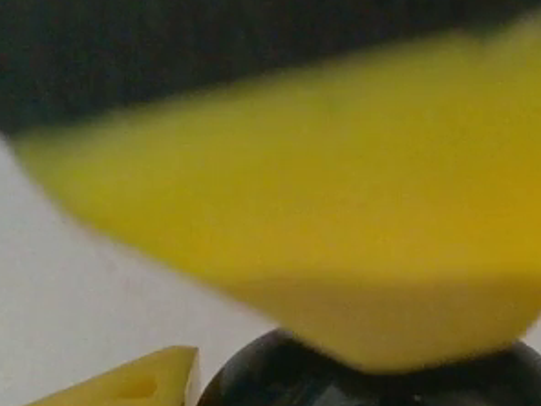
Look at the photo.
(1) depth from camera for the spot at (134, 388)
[centimetres]
Solution: 8.8 cm
(2) Where along the depth axis is the spot at (176, 308), counting from the camera (centimetres)?
Solution: 29.8 cm
(3) Of the spot at (187, 403) and the spot at (127, 355), which is a longer way from the camera?
Solution: The spot at (127, 355)
(4) Next, the distance between the spot at (127, 355) and the spot at (46, 269). [centimetres]
Solution: 6.0 cm
(5) Next: the spot at (46, 269) or the spot at (523, 397), which is closer to the camera?
Solution: The spot at (523, 397)
